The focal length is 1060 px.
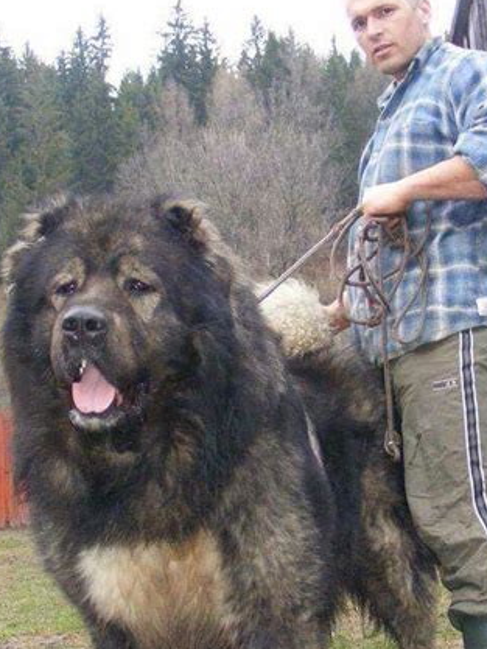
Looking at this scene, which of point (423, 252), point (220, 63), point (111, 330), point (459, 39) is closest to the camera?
point (111, 330)

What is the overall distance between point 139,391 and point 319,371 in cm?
95

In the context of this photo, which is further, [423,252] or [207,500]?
[423,252]

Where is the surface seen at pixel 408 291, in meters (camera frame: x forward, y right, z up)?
(3.61, 0.56, 0.11)

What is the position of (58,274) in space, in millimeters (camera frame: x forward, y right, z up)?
(3106, -540, 145)

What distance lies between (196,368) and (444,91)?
4.38 feet

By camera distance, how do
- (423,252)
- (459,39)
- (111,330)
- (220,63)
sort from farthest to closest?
(220,63) → (459,39) → (423,252) → (111,330)

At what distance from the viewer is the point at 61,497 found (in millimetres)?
3085

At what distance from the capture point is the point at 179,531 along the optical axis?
9.70 ft

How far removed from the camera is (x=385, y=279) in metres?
3.72

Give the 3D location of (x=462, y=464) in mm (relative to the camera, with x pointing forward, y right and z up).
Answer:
(3388, 705, -450)

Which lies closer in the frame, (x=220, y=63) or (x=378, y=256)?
(x=378, y=256)

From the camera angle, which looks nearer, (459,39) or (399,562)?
(399,562)

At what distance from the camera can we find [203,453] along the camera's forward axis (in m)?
3.02

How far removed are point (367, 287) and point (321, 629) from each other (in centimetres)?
122

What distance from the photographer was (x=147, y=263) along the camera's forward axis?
307 cm

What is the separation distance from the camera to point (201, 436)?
3038mm

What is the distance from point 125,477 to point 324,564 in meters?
0.64

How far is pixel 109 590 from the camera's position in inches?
118

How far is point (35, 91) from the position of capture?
54795 mm

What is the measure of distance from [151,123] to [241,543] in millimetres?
49175

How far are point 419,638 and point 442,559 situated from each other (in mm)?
433

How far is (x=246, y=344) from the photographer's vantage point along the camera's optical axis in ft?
10.5
